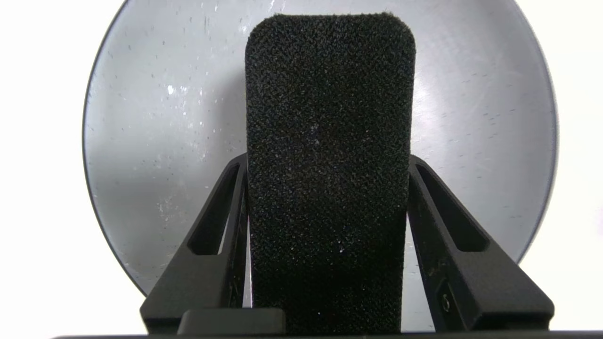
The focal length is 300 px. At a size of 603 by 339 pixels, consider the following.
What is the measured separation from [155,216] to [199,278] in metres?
0.12

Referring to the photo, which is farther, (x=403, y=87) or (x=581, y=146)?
(x=581, y=146)

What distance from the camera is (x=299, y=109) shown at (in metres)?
0.08

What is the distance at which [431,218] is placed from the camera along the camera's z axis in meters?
0.08

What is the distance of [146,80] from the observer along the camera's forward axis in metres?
0.15

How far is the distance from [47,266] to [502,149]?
0.28 metres

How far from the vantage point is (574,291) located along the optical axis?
179 mm

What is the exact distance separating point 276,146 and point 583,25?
0.18 metres

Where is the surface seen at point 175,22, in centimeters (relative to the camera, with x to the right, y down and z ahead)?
(-6.0, -7.1, 14.8)

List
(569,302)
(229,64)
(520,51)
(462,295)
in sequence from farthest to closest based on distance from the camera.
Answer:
1. (569,302)
2. (229,64)
3. (520,51)
4. (462,295)

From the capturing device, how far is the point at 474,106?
14.9cm

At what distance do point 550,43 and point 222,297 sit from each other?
0.19 metres

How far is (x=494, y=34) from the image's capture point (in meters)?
0.13

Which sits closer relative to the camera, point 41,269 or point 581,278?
point 581,278

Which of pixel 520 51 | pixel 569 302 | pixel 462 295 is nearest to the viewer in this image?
pixel 462 295

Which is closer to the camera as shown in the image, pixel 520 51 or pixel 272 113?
pixel 272 113

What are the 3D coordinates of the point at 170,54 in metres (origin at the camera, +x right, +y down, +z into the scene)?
(-0.065, -0.057, 0.154)

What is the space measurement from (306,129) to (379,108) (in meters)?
0.02

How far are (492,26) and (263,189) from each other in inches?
5.01

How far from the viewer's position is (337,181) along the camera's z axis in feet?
0.26

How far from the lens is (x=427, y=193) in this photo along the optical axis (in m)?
0.09

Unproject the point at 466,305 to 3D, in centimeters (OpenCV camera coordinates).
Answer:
(3.6, 2.9, 6.4)

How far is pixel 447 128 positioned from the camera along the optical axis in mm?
157
